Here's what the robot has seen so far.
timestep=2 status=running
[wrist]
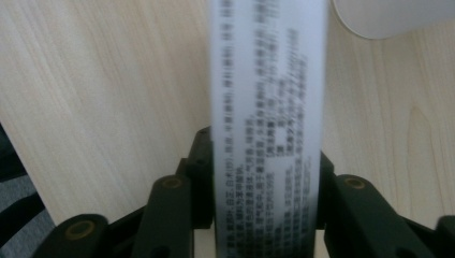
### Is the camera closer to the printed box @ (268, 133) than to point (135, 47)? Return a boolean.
true

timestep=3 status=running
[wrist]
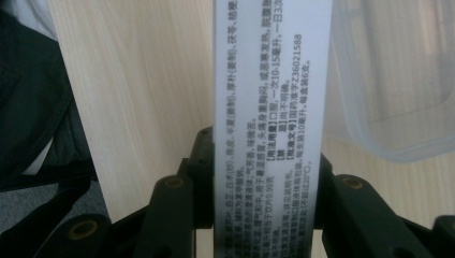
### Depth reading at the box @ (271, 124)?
2.6 inches

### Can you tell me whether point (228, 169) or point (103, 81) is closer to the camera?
point (228, 169)

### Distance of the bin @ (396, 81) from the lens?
9.9 inches

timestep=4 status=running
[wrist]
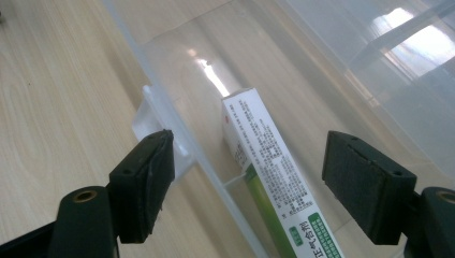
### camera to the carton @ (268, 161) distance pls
6.2 inches

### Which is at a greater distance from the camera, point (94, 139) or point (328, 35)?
point (328, 35)

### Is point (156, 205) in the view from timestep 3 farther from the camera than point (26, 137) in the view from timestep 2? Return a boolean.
false

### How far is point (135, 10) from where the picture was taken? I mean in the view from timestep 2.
5.4 inches

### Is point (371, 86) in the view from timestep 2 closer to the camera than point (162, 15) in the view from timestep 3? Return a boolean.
true

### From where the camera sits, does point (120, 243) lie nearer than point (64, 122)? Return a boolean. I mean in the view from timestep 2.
true

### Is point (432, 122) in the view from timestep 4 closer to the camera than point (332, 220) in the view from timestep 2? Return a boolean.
false

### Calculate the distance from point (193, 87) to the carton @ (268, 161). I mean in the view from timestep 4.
6.2 inches

